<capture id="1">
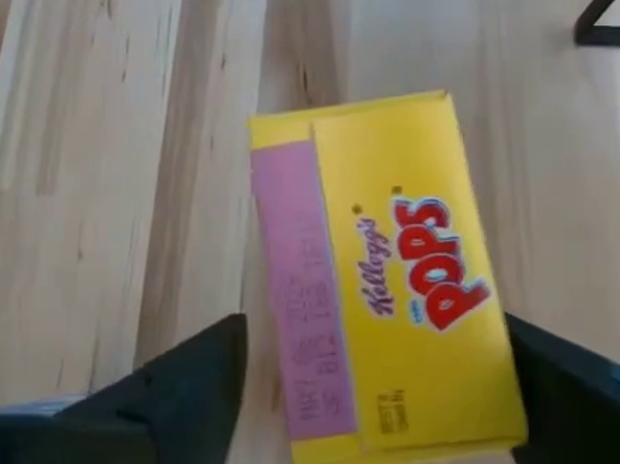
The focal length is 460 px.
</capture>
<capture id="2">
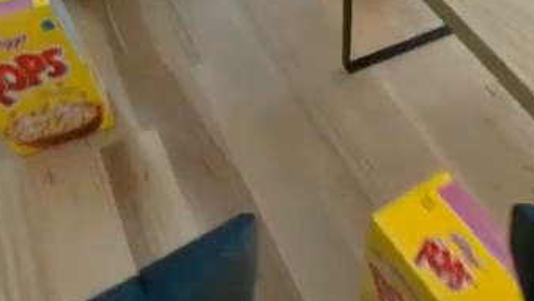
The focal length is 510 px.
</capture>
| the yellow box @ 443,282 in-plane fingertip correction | 1.2 inches right, 2.7 inches down |
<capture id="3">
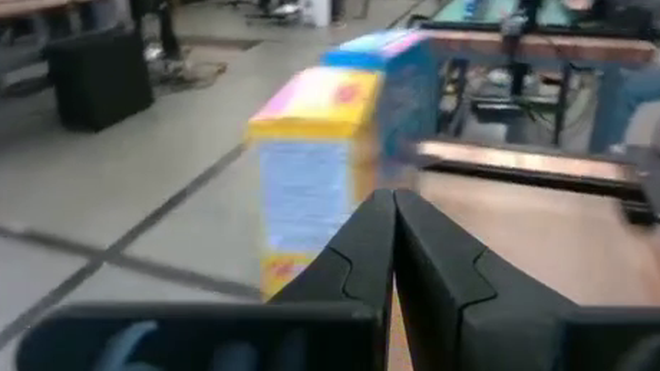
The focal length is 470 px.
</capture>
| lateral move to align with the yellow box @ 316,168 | 1.0 inches left |
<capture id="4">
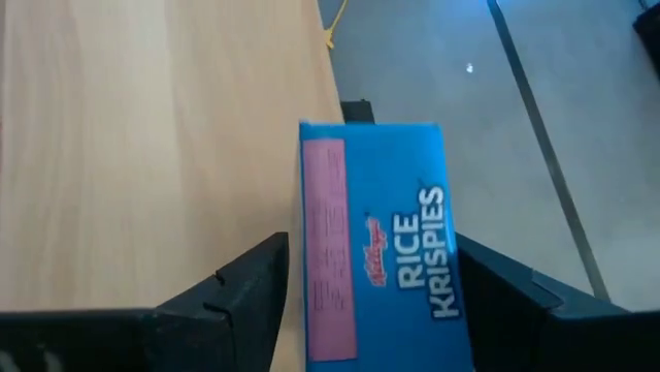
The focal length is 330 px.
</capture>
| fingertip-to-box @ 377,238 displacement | 0.0 inches right, 0.5 inches up, 0.8 inches back |
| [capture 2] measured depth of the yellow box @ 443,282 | 7.9 inches |
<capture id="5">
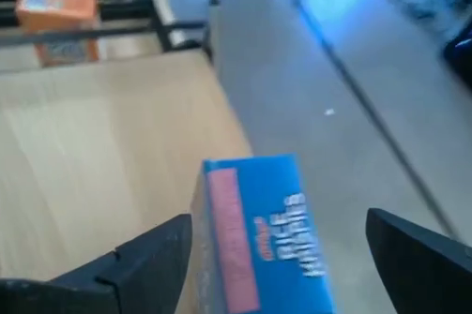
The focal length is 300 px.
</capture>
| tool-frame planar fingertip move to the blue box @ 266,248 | 0.2 inches left, 0.5 inches down |
